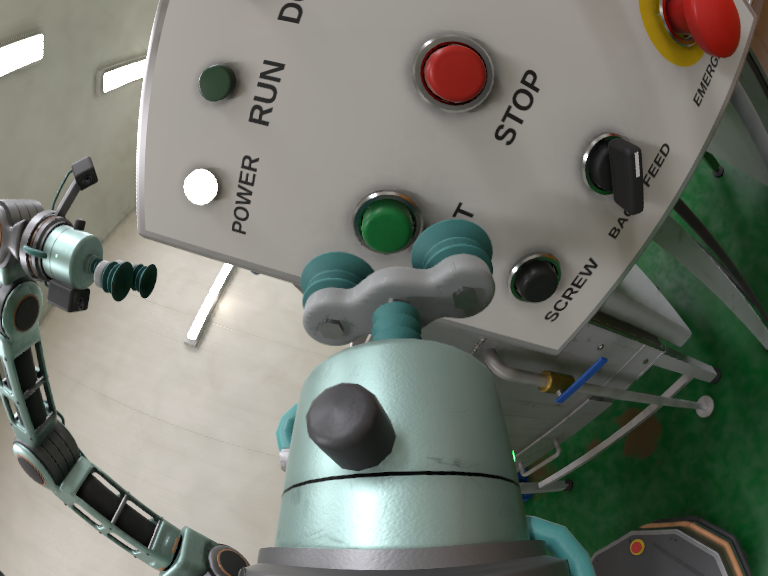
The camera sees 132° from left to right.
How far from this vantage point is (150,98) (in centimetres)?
12.0

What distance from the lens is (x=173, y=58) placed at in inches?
4.29

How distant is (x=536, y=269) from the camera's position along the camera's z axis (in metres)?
0.173

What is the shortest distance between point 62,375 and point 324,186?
3.104m

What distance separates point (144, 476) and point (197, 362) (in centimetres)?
104.1

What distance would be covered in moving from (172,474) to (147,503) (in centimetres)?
30.2

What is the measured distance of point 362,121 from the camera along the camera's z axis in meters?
0.136

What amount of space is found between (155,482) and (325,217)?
2.533 meters

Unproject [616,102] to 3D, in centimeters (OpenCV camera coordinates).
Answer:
(11.8, -9.4, 12.0)

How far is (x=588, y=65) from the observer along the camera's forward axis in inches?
4.39

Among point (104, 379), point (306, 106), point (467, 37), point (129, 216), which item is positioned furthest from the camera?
point (129, 216)

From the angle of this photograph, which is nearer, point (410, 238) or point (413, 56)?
point (413, 56)

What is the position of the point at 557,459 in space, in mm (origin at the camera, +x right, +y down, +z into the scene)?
(763, 755, 1189)

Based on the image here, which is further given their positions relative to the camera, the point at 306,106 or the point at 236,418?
the point at 236,418

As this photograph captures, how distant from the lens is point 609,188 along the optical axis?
0.140 meters

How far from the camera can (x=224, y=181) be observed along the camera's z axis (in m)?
0.151

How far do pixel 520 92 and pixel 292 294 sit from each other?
3.269 m

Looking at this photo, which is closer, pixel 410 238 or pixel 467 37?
pixel 467 37

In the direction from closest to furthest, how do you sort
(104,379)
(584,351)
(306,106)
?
(306,106)
(584,351)
(104,379)

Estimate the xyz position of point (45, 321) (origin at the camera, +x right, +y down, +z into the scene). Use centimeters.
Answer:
(-306.8, 30.4, 187.8)

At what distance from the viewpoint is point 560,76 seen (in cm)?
11.7

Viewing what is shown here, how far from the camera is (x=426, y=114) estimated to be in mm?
133

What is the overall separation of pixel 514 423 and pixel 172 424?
2387 mm
